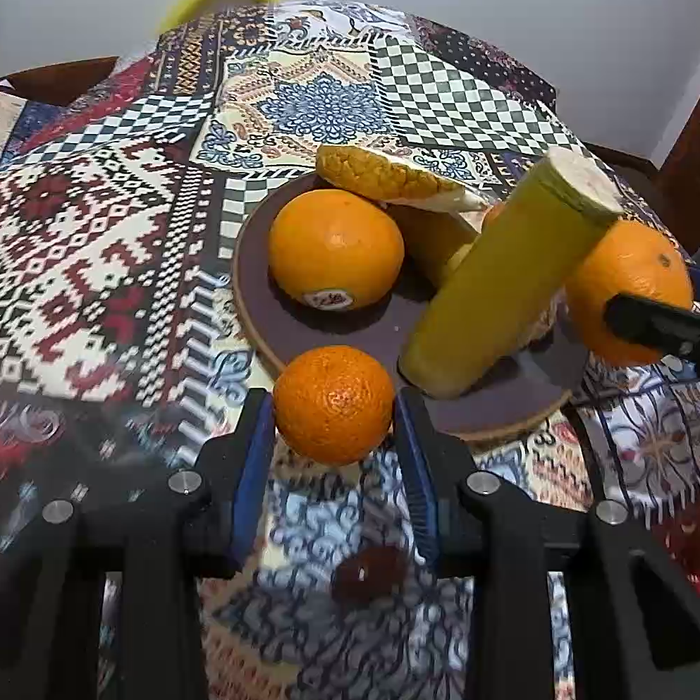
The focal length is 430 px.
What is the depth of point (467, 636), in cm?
11.2
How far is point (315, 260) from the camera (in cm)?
18.2
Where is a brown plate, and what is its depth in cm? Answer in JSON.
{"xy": [533, 382], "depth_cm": 18.9}
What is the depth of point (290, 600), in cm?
12.0
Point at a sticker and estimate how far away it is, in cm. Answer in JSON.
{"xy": [329, 299], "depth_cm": 18.4}
